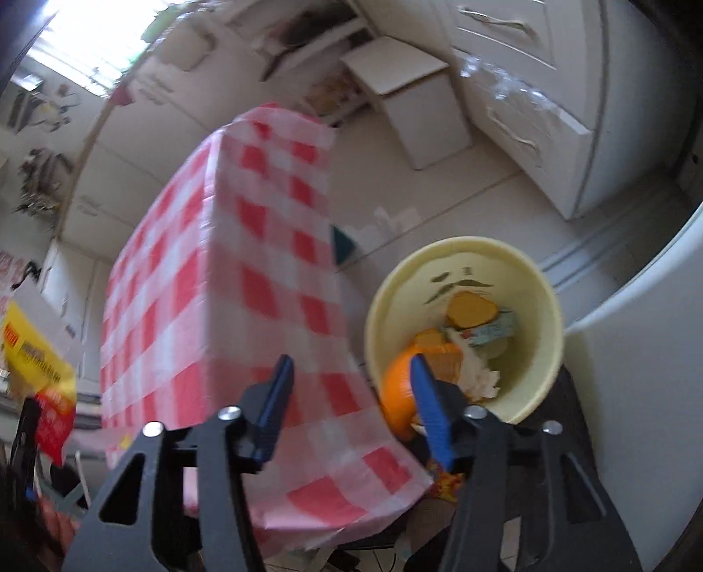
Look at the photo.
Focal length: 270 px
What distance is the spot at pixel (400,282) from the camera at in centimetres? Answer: The spot at pixel (400,282) sits about 31.1 cm away.
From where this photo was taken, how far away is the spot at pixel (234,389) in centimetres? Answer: The depth is 18.2 cm.
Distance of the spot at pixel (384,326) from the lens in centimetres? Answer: I'd say 31.3 cm.
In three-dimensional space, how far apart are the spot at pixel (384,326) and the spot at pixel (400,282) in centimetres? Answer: Best guess: 5.4 cm.
